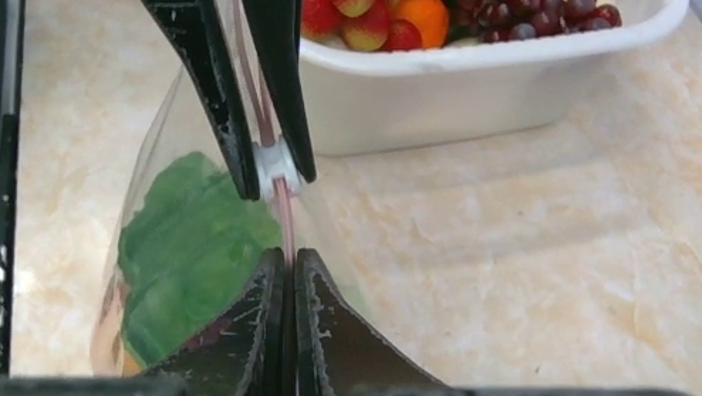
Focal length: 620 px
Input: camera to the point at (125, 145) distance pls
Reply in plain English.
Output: The point at (125, 145) sits about 496 millimeters away.
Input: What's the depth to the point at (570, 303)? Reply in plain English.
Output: Maybe 487 millimeters.
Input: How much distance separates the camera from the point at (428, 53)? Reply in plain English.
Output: 389 millimeters from the camera.
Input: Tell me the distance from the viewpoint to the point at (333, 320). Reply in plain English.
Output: Close to 102 millimeters.
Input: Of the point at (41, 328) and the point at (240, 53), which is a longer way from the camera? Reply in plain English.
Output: Looks like the point at (41, 328).
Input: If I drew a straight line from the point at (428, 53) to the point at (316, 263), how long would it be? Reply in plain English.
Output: Somewhere around 280 millimeters.
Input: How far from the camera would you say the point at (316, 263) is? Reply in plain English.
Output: 136 millimeters or so.
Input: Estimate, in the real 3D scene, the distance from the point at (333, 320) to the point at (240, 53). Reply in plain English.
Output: approx 61 millimeters
